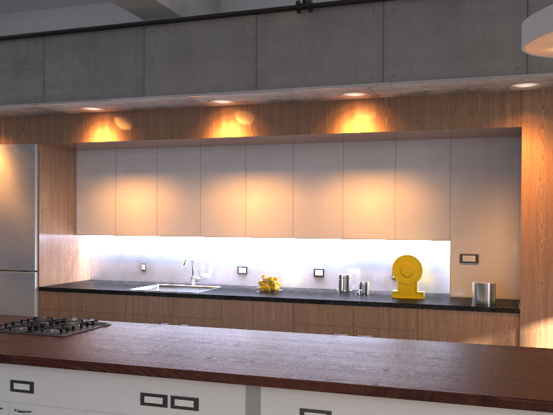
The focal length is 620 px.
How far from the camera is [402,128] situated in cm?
497

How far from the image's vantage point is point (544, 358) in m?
3.29

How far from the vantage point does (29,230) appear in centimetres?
616

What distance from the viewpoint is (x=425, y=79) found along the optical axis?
14.5 ft

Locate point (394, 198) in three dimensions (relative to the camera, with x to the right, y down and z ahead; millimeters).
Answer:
(1063, -82, 5519)

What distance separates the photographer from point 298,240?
6073 millimetres

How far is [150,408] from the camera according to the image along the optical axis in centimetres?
330

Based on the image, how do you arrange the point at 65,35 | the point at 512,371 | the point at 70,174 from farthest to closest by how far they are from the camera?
the point at 70,174 > the point at 65,35 > the point at 512,371

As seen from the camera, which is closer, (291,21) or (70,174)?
(291,21)

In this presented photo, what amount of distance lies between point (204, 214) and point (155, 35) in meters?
1.79

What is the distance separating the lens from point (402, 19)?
450cm

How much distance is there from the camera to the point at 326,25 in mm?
4691

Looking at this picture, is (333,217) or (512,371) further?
(333,217)

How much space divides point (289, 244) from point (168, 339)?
94.4 inches

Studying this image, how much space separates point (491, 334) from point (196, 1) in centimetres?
386

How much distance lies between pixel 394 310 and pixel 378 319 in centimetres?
15

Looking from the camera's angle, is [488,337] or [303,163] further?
[303,163]

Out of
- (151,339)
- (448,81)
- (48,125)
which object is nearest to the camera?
(151,339)

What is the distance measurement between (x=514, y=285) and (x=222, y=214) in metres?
2.81

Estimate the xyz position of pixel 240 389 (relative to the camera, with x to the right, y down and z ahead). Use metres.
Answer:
(-0.18, 0.92, 3.12)

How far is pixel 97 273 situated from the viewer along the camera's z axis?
687 centimetres

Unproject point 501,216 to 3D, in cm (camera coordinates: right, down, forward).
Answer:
(193, 8, 520)

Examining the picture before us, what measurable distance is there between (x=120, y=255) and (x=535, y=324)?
4272mm
